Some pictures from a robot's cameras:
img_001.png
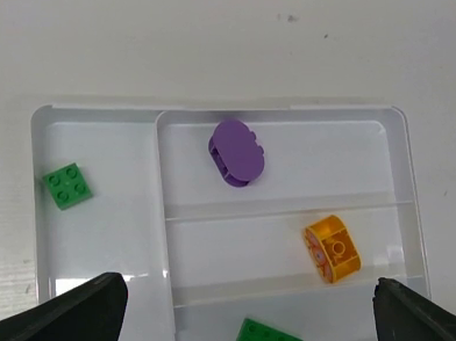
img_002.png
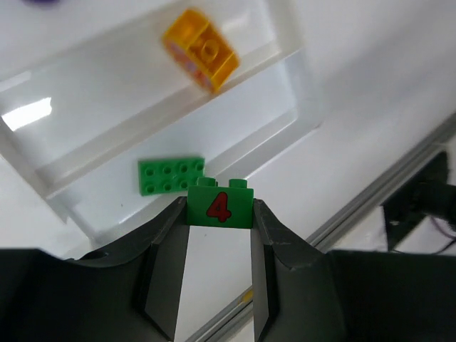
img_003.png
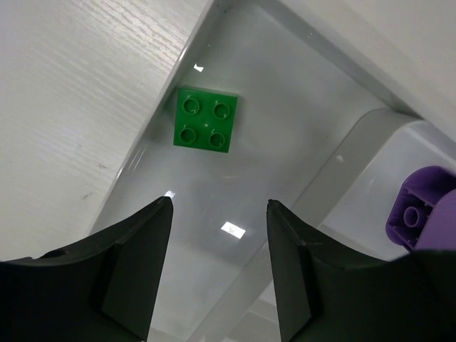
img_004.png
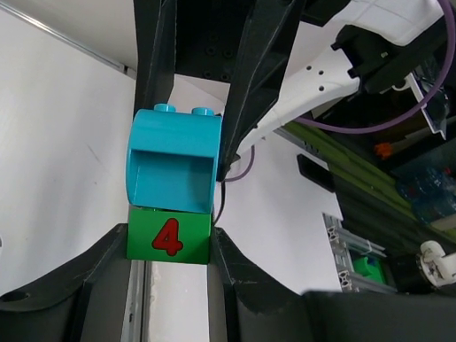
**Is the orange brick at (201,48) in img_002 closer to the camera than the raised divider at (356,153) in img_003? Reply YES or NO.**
NO

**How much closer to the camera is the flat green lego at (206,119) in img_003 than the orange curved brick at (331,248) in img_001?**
12 inches

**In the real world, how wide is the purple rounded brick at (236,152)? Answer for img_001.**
2 inches

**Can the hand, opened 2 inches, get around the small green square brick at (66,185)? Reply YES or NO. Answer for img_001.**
YES

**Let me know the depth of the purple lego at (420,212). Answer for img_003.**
7 inches

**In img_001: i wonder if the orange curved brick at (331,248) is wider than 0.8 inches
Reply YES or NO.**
YES

